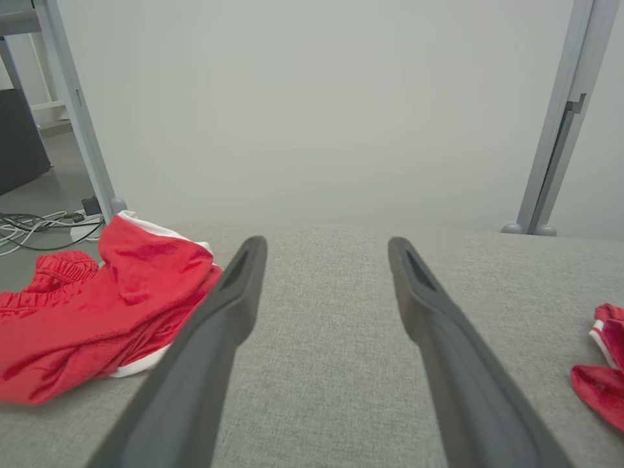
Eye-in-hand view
am i right that pixel (x=195, y=189) is further from camera than pixel (x=359, y=316)
a) No b) Yes
b) Yes
is the camera less than 0.42 m away from pixel (x=114, y=179)
a) No b) Yes
a) No
What depth would a depth sensor at the camera report for pixel (x=603, y=334)?
a) 0.047 m b) 0.117 m c) 0.074 m d) 0.186 m
d) 0.186 m
Range to pixel (x=296, y=314)?
a) 0.269 m b) 0.550 m c) 0.384 m
a) 0.269 m
So how far away from us is pixel (x=355, y=127) in this picture?
a) 0.627 m b) 0.296 m
a) 0.627 m
